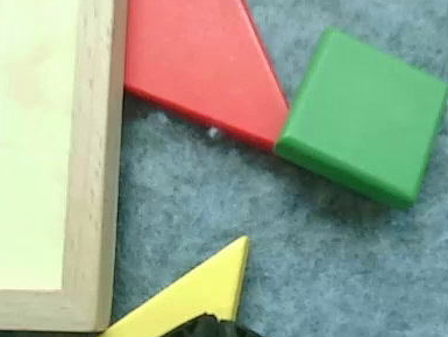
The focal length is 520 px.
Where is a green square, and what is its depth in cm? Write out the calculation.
Position in the image: (365, 114)
Opposite edges: (298, 90), (431, 147)
Apparent span = sqrt((431 - 298)^2 + (147 - 90)^2) = 145 px
Actual span ≈ 3.4 cm
Depth = focal length * actual span / apparent span = 520 * 3.4 / 145 = 12.2 cm
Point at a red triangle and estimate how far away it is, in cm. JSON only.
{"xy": [186, 46], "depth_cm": 14.1}
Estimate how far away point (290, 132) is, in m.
0.121
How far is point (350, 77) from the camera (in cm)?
12.7
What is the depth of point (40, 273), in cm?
13.4
